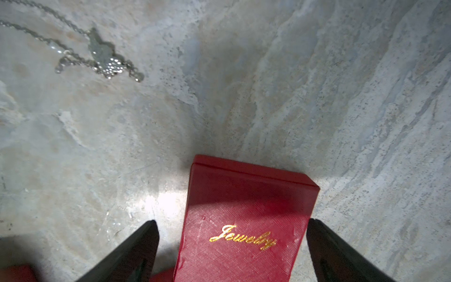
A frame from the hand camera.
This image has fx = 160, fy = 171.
the red jewelry box at (249,204) offset from the fingertips along pointing direction - 0.009 m.
the red jewelry box at (249,204) left-right offset from the gripper axis - 0.012 m right.
